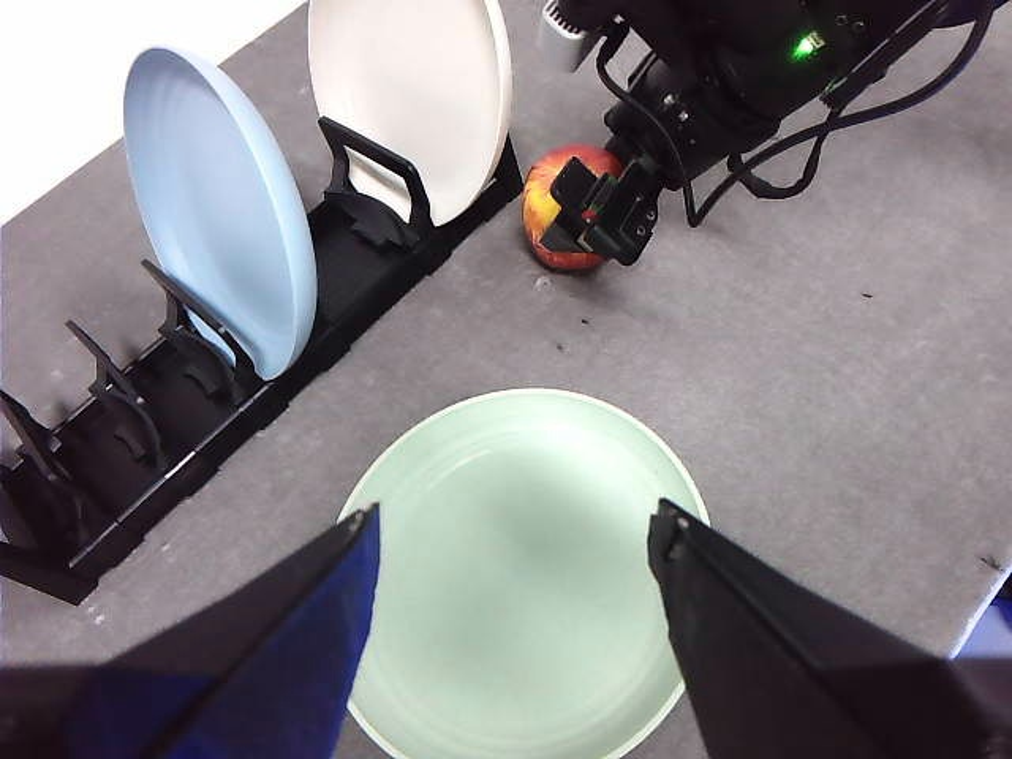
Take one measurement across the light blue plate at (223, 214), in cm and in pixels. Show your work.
Actual size ~ 19.0 cm
Opposite edges: (160, 48), (283, 370)
Apparent size = sqrt((283 - 160)**2 + (370 - 48)**2) = 345 px
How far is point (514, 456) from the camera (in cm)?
41.3
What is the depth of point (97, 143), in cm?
71.9
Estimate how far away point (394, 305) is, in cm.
50.6
